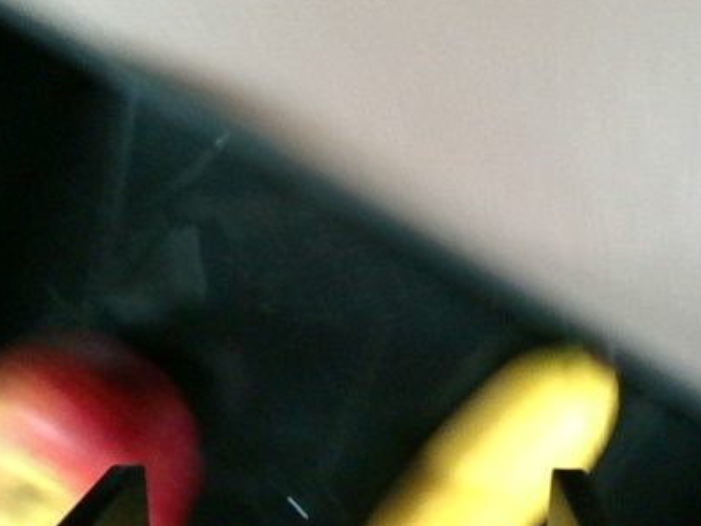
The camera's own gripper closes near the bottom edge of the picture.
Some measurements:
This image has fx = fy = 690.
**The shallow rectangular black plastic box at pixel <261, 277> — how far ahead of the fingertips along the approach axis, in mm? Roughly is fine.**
79 mm

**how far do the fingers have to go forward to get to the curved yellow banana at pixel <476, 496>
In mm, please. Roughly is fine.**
32 mm

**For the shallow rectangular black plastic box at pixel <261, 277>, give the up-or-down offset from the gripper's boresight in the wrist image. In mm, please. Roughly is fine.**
46 mm up

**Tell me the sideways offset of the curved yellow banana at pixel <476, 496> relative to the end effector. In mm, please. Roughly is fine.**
35 mm right

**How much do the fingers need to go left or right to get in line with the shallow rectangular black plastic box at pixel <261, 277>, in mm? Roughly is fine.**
35 mm left

